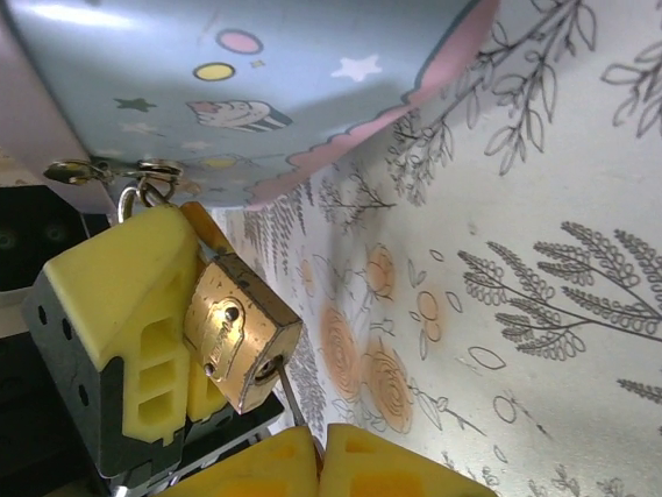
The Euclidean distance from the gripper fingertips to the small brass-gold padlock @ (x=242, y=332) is 1 in.
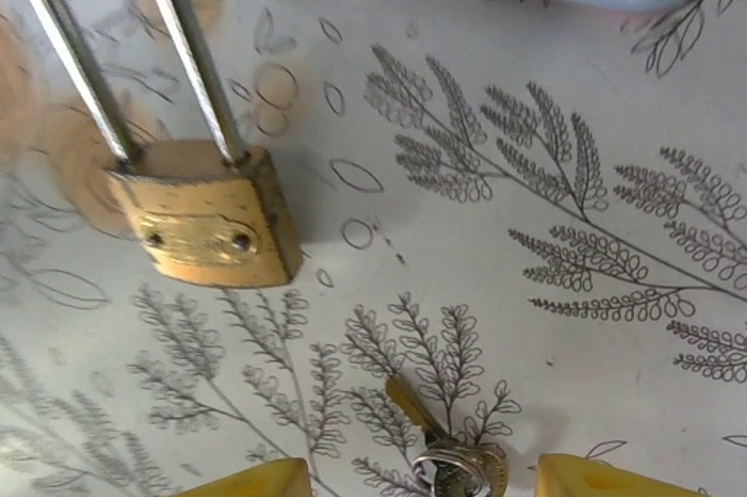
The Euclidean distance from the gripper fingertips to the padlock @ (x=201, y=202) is 2 in.
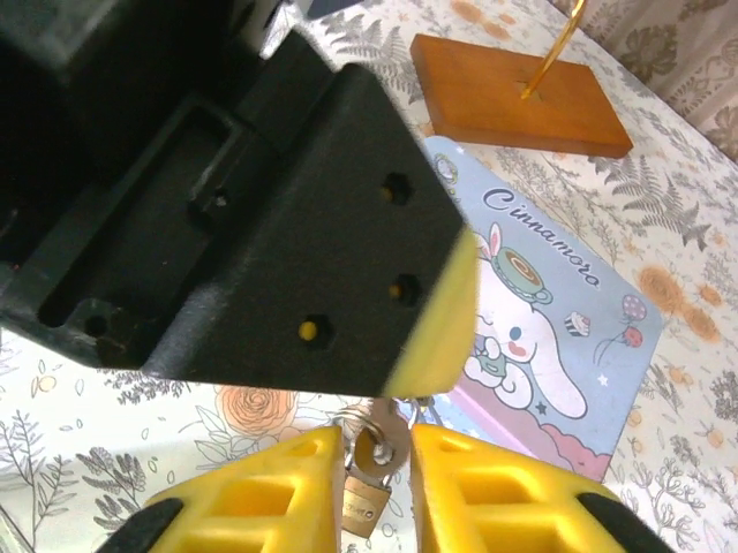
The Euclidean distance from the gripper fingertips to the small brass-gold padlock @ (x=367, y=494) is 6 in.
